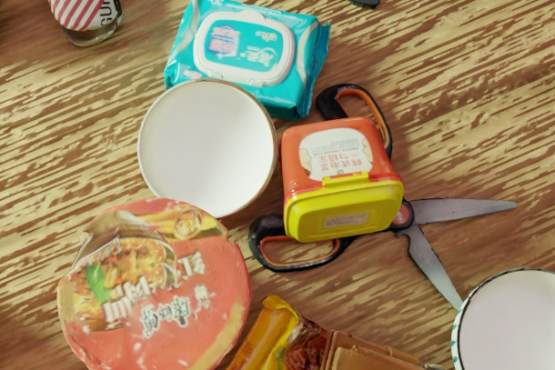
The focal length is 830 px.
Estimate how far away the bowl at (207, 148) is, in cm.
69.2
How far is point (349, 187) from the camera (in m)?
0.618
